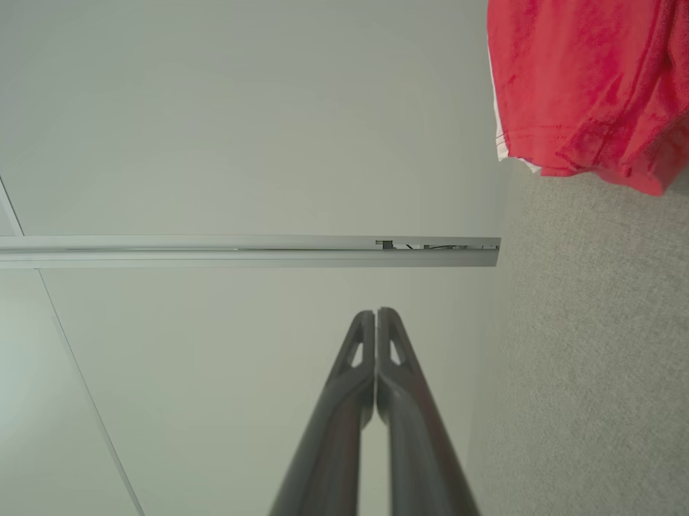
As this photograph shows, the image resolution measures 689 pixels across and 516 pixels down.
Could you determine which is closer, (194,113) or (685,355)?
(685,355)

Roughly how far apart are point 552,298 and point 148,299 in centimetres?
84.1

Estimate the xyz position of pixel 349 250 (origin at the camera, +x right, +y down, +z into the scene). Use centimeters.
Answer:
(1.1, -1.5, 75.9)

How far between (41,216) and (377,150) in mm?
730

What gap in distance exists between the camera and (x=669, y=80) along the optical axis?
0.113m

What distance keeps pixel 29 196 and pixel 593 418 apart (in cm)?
102.7

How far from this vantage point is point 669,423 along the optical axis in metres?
0.143

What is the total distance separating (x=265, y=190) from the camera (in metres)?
0.735

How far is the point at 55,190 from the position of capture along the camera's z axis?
0.772 m

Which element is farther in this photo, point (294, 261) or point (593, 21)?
point (294, 261)

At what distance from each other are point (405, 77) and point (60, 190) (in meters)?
0.727

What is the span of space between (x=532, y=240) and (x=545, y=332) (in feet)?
0.292

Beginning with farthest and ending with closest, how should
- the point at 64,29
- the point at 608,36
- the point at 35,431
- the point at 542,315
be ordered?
the point at 35,431
the point at 64,29
the point at 542,315
the point at 608,36

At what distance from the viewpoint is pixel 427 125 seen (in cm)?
66.6

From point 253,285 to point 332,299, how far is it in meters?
0.179

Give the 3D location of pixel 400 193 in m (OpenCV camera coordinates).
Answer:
(0.111, -0.127, 0.711)

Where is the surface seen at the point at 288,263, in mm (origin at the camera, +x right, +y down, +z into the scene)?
(-121, 13, 783)

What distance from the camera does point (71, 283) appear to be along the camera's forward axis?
2.772ft

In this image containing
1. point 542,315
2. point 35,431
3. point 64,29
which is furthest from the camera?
point 35,431

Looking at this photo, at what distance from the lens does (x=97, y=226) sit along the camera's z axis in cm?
78.9

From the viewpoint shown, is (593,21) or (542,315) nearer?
(593,21)

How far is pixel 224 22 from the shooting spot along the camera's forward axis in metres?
0.651

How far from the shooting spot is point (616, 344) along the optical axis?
0.602ft
